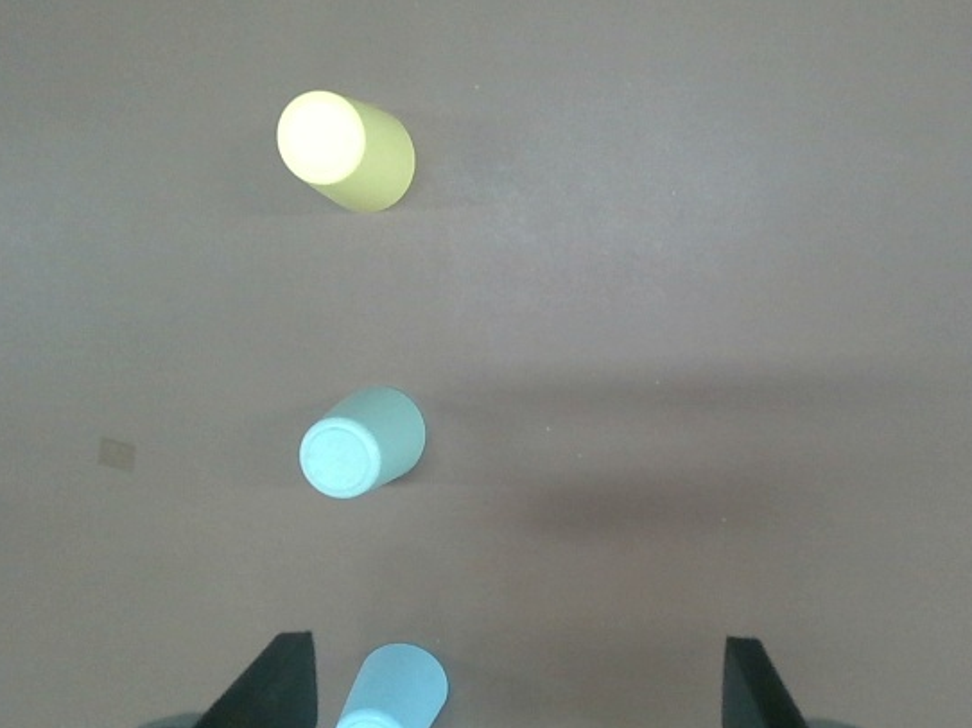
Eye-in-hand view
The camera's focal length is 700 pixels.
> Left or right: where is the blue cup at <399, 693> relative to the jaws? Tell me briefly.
Easy: left.
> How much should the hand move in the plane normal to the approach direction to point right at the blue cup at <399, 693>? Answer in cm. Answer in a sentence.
Move the gripper 11.9 cm to the left and 20.4 cm down.
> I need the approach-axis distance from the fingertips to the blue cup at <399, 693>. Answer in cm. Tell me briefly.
34.3 cm.
